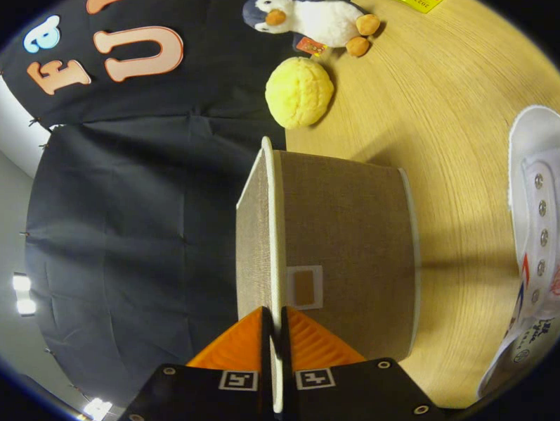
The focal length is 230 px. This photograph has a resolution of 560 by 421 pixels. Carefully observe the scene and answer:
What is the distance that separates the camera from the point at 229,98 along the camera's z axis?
84.6 centimetres

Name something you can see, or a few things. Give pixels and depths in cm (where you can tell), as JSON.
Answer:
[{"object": "plush penguin", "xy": [311, 17]}, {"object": "wooden desk", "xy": [445, 112], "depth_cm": 18.2}, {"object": "yellow bumpy ball", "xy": [299, 92], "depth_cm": 35.9}]

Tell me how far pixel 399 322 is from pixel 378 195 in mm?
155

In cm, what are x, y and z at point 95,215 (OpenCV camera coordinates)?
(-80.6, 2.3, 77.5)

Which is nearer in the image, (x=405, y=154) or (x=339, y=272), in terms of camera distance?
(x=339, y=272)

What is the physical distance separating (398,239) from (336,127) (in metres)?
0.286

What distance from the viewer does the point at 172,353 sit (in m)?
0.716

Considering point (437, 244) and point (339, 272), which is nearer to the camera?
point (339, 272)

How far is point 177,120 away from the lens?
0.890 meters

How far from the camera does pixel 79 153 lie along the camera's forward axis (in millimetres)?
808

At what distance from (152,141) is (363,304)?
1052 millimetres

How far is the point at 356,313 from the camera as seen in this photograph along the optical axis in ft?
0.569

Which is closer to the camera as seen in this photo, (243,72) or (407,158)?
(407,158)

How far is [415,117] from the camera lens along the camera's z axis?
0.747 feet

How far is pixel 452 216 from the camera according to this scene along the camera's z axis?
0.630ft

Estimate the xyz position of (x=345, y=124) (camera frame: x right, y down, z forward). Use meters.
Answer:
(0.119, -0.177, 0.378)

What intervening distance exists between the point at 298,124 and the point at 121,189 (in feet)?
2.707

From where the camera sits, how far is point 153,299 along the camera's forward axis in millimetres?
758
